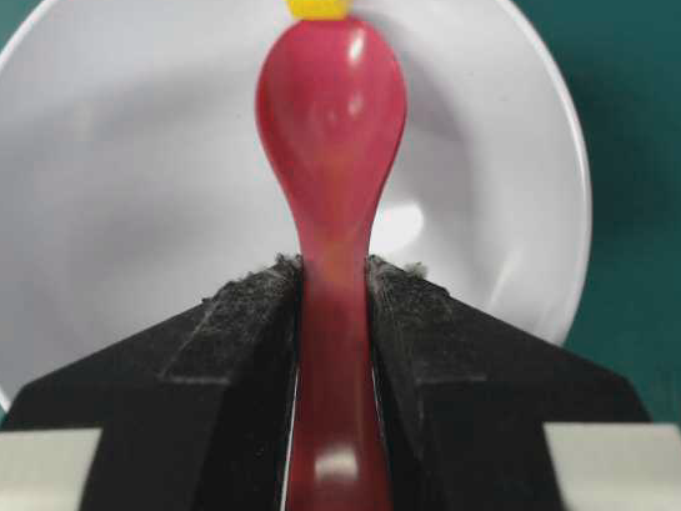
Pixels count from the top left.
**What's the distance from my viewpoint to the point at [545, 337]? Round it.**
About 0.19 metres.

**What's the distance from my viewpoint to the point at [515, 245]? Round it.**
About 0.22 metres.

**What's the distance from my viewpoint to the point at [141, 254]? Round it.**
About 0.24 metres.

